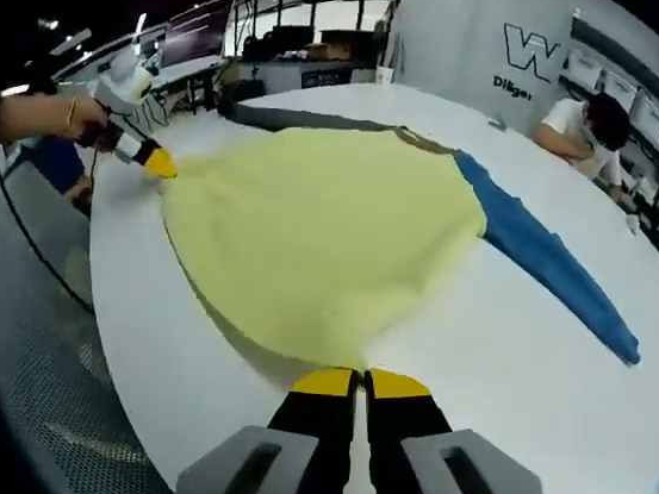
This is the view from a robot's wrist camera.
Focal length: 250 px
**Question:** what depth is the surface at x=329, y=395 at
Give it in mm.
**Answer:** It's roughly 77 mm from the lens.

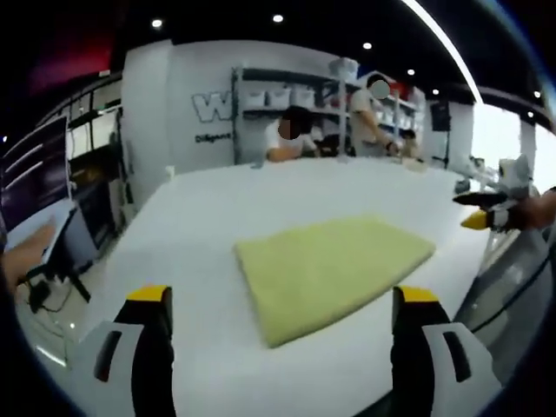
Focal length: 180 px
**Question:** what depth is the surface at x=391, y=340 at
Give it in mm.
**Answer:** It's roughly 153 mm from the lens.

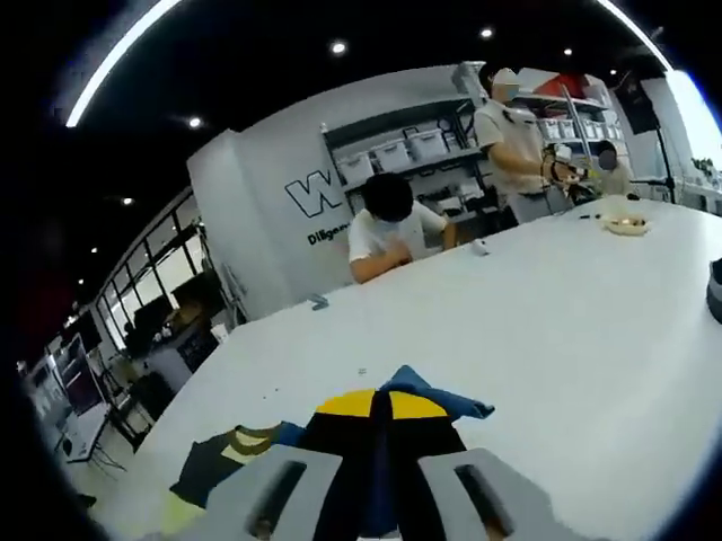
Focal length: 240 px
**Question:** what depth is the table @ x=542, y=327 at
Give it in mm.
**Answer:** It's roughly 339 mm from the lens.

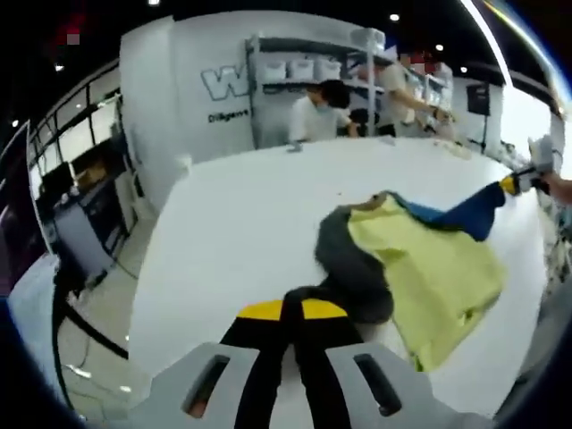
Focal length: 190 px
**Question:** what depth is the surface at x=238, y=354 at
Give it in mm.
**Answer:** It's roughly 55 mm from the lens.

